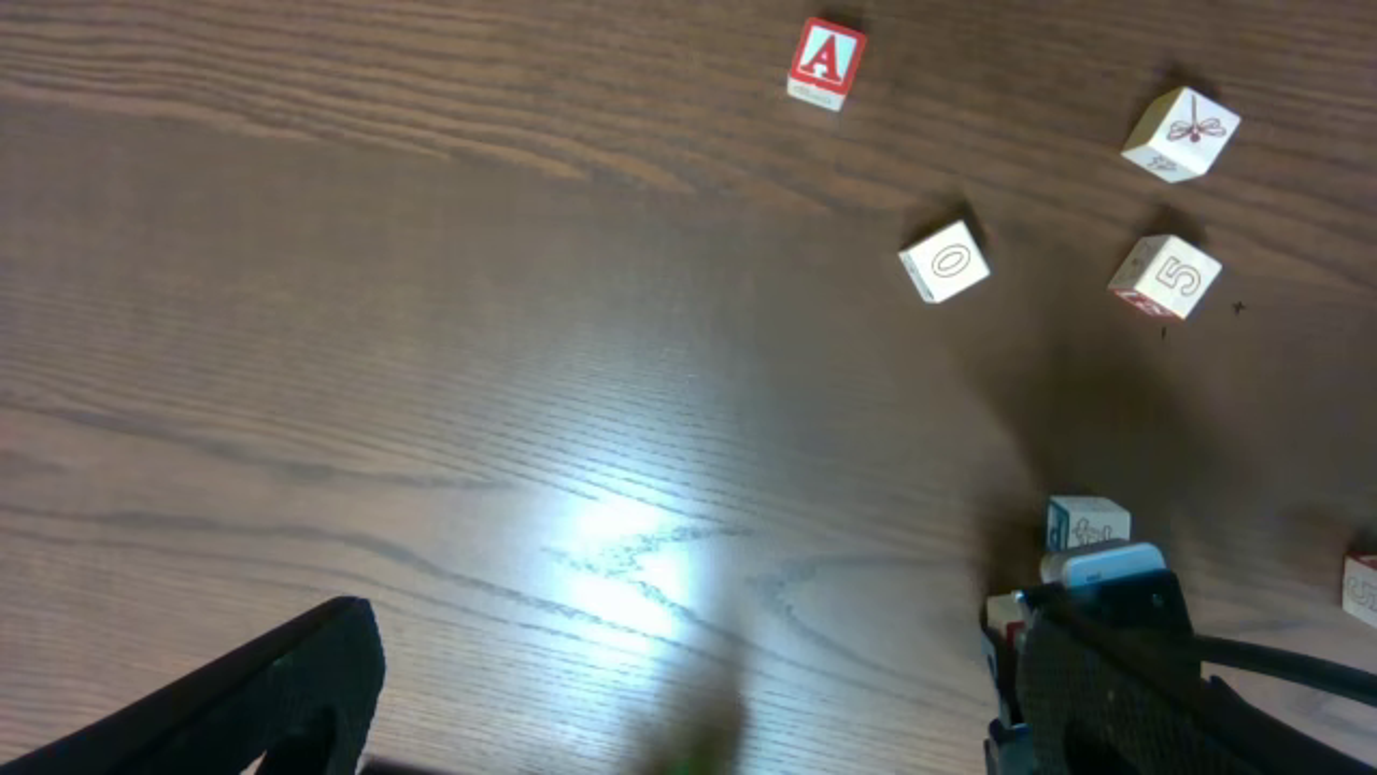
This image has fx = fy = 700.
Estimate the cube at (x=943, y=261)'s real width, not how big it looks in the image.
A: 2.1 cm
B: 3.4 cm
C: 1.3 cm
B
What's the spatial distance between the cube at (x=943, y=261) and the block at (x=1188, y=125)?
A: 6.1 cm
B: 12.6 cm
B
